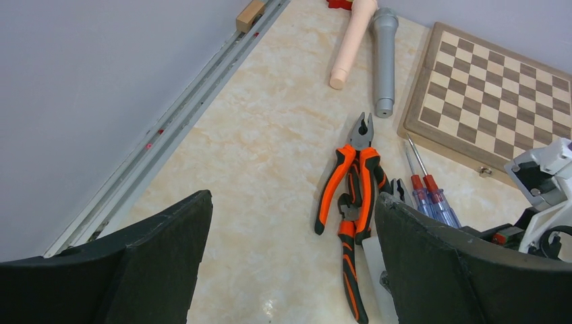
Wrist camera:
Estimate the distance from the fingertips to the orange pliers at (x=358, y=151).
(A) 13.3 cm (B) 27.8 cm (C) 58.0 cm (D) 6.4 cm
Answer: (B)
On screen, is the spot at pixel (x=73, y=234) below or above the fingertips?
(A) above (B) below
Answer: (B)
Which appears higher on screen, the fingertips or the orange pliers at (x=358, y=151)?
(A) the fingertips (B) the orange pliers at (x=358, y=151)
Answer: (B)
